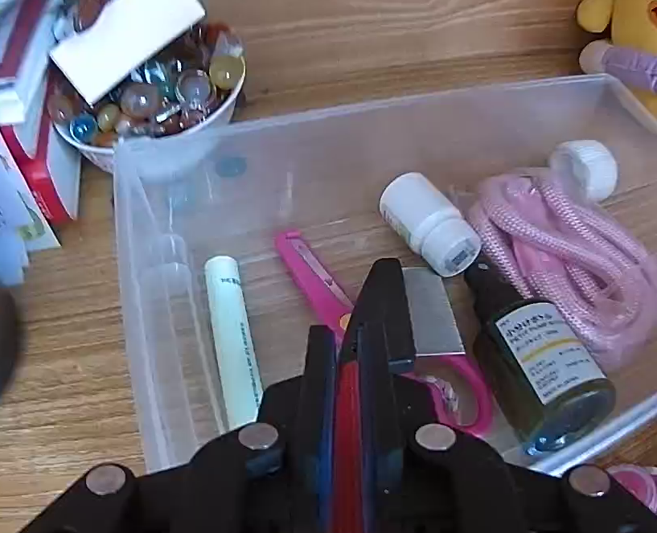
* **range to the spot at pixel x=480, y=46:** 13.7 inches
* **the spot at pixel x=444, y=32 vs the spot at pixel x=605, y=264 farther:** the spot at pixel x=444, y=32
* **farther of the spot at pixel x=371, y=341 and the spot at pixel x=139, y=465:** the spot at pixel x=139, y=465
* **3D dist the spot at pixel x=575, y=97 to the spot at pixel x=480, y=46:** 5.7 inches
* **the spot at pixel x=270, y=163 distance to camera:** 8.2 inches
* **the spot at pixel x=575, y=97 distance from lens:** 9.1 inches
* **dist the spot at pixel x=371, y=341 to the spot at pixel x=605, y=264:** 6.3 inches
